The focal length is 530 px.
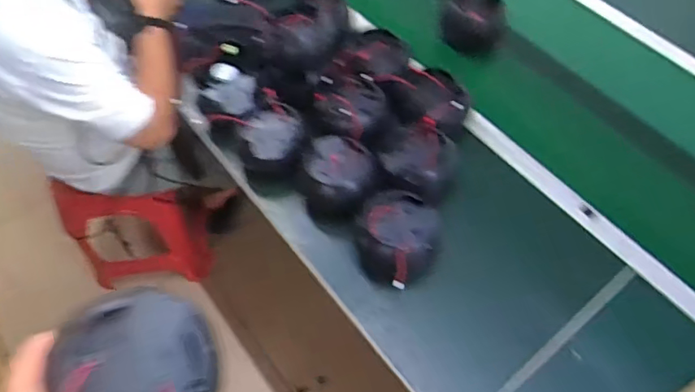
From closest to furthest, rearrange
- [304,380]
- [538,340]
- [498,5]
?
[538,340]
[498,5]
[304,380]

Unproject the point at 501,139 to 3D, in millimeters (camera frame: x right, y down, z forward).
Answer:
(273, -101, 953)

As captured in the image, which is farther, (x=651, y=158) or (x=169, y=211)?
(x=169, y=211)

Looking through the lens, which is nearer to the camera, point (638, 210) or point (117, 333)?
point (117, 333)

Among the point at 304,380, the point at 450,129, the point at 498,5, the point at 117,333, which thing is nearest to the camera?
the point at 117,333

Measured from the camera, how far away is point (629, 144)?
39.61 inches

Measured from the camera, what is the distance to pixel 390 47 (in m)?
0.986

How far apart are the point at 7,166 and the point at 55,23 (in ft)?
3.530

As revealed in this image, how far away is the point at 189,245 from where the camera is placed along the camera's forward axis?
1542 mm

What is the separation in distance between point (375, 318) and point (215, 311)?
82.6 cm

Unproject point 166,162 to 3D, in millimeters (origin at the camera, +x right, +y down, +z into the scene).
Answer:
(-396, -74, 1158)

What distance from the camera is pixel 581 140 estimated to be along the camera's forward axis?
1194mm

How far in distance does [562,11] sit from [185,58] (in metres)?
0.880

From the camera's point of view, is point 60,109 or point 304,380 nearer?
point 60,109

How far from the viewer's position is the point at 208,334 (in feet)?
1.442

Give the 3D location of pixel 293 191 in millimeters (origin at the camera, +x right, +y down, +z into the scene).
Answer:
(-94, -8, 933)

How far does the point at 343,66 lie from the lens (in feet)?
3.130

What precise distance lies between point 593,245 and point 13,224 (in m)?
1.687

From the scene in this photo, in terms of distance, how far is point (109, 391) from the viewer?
381 mm

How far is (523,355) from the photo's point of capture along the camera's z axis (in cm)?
83.2

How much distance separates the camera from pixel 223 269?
1579mm

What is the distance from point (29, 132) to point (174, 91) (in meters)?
0.313

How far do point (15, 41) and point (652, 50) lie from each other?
1.097 meters
